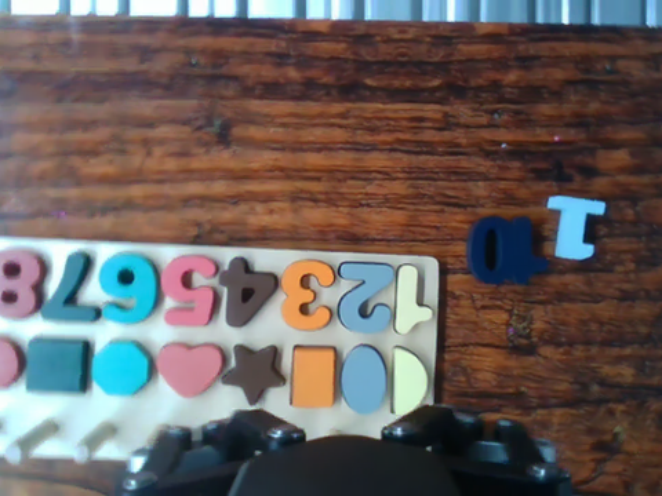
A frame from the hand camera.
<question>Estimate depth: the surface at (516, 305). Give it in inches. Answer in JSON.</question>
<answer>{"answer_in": 16.9}</answer>
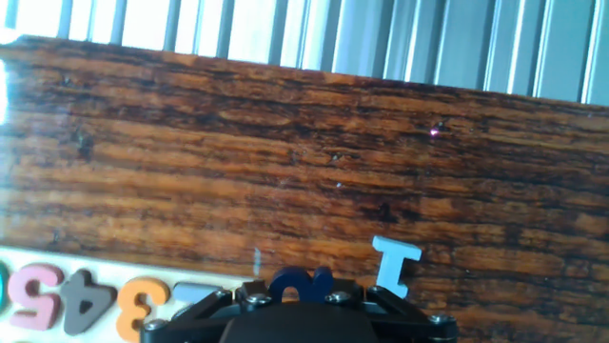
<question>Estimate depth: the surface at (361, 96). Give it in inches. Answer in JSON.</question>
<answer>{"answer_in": 13.0}</answer>
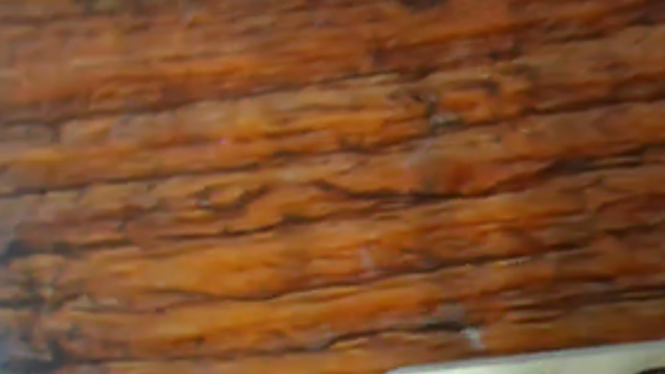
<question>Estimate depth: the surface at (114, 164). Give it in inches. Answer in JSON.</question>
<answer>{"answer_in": 12.9}</answer>
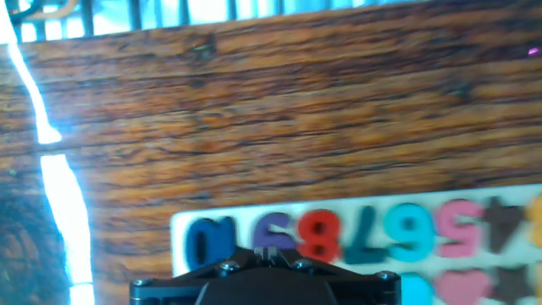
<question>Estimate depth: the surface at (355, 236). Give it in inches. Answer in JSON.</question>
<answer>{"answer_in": 12.4}</answer>
